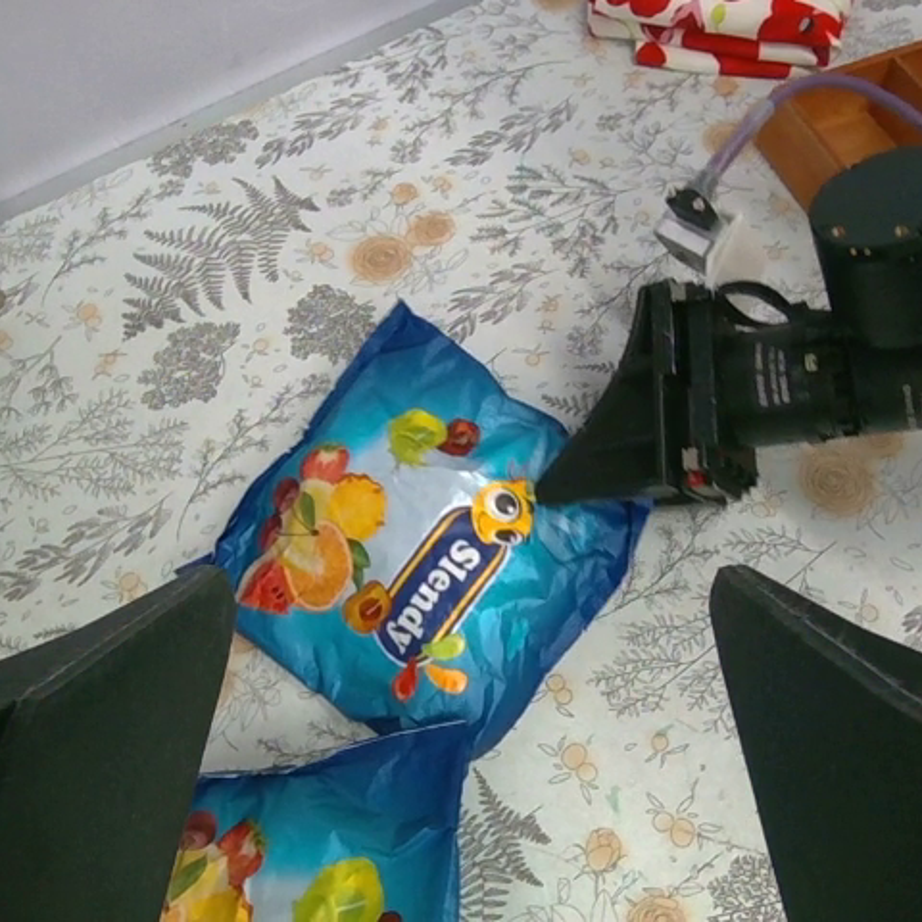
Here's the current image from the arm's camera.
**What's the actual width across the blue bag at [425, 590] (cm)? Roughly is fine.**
Something like 18 centimetres.

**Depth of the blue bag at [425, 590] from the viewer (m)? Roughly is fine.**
Estimated at 0.41 metres.

